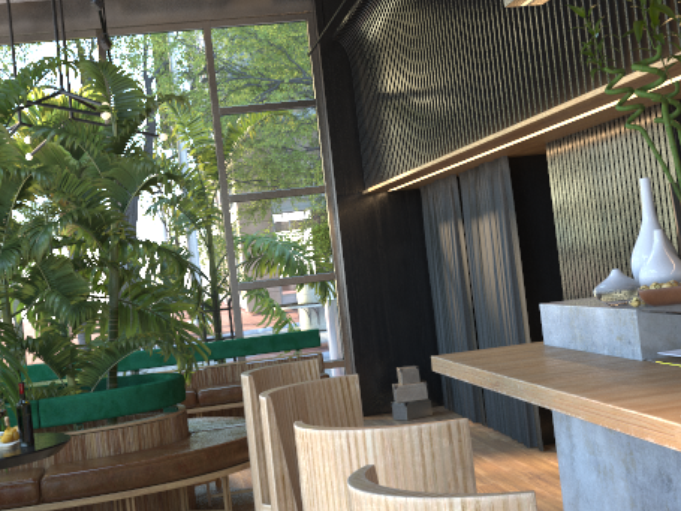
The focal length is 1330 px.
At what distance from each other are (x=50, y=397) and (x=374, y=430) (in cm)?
561

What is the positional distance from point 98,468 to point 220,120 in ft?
18.0

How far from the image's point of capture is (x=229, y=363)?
1214cm

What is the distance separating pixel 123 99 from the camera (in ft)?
28.6

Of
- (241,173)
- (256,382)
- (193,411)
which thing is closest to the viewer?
(256,382)

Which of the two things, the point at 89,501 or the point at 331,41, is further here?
the point at 331,41

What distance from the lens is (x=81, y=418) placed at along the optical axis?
7859 mm

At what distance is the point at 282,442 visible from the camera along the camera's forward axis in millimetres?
3576

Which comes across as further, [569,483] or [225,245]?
[225,245]

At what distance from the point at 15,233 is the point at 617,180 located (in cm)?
405

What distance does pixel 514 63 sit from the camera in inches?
275

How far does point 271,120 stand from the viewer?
12404mm

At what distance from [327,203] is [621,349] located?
8447 mm

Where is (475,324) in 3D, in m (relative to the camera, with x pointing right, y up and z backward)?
(1.09, -0.55, -10.71)

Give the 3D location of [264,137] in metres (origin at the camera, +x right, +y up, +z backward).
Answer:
(-0.71, 1.11, -12.40)

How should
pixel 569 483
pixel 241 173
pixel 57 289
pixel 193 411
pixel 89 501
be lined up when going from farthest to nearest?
pixel 241 173, pixel 193 411, pixel 57 289, pixel 89 501, pixel 569 483

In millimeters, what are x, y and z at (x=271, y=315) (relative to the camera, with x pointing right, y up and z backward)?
(-631, -548, -12378)

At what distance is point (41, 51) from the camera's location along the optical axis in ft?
39.8

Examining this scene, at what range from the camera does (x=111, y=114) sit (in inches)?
343

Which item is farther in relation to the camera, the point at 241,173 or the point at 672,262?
the point at 241,173

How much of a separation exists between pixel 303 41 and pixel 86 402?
18.1ft

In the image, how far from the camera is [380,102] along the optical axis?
436 inches

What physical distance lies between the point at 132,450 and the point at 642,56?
13.6ft
